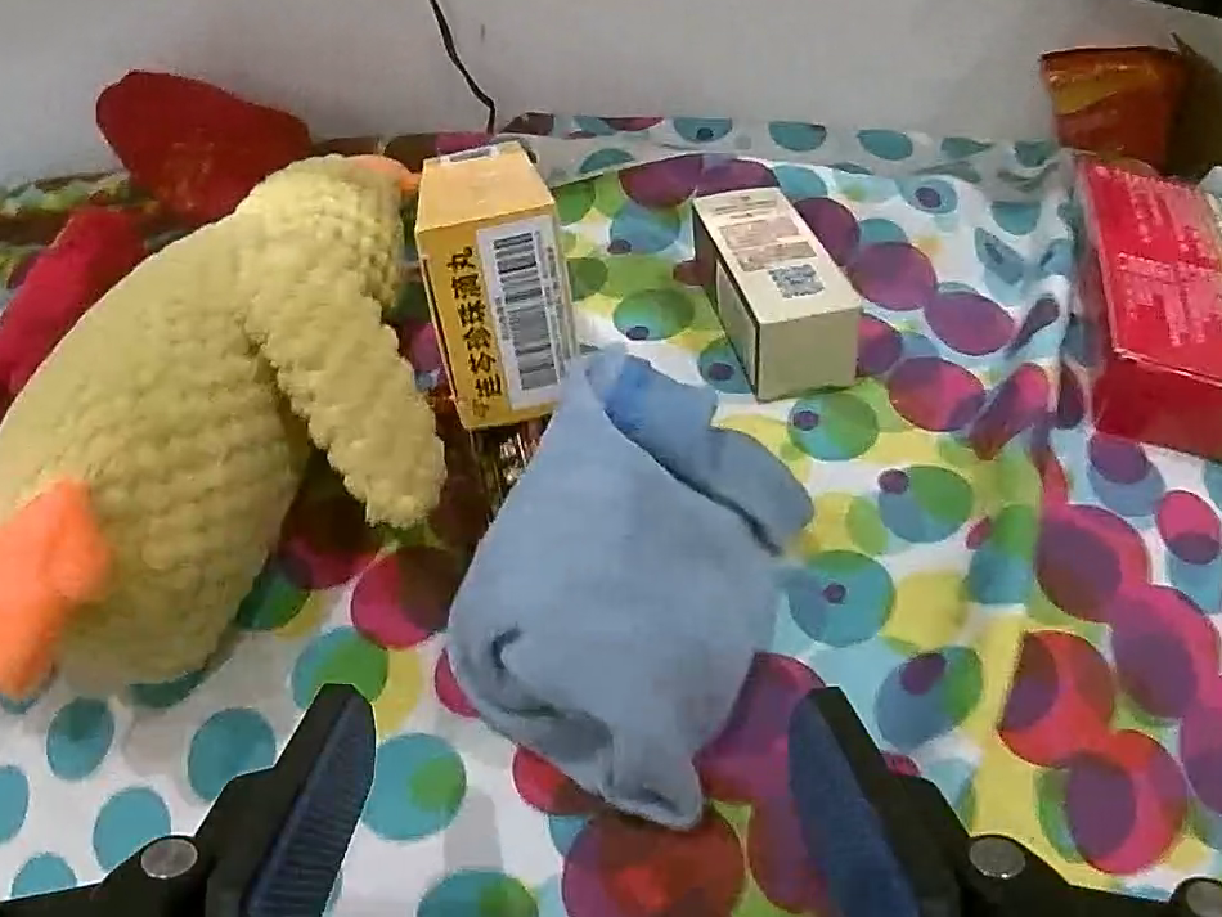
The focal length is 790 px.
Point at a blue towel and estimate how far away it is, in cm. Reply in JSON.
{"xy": [614, 612], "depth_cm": 12.5}
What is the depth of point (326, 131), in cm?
32.6
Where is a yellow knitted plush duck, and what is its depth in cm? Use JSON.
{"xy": [134, 490], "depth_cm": 13.7}
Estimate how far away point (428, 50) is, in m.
0.294
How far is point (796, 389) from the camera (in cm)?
20.5
